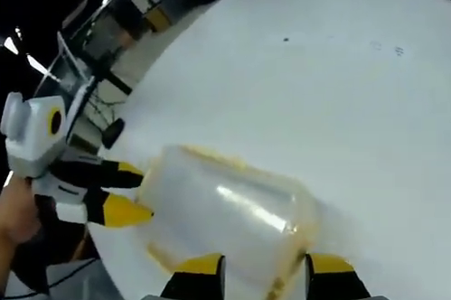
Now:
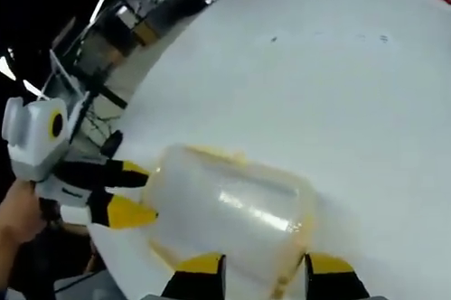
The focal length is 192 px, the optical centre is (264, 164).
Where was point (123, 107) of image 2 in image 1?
[127, 93]
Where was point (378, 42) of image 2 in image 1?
[392, 53]
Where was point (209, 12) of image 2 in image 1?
[221, 4]
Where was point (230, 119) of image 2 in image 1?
[233, 121]
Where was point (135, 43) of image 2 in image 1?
[146, 28]
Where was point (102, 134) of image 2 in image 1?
[105, 119]
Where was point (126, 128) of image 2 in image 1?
[128, 118]
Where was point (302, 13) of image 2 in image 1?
[316, 14]
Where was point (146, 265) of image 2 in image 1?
[139, 260]
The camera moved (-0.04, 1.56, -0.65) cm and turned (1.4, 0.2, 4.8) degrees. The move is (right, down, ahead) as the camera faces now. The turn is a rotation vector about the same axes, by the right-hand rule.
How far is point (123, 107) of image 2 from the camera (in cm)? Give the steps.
Same point in image 1: (127, 93)
Lens distortion: too large to triangulate
Depth ≈ 68.0 cm
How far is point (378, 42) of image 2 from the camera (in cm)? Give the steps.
Same point in image 1: (392, 53)
Lens distortion: too large to triangulate
Depth ≈ 23.6 cm
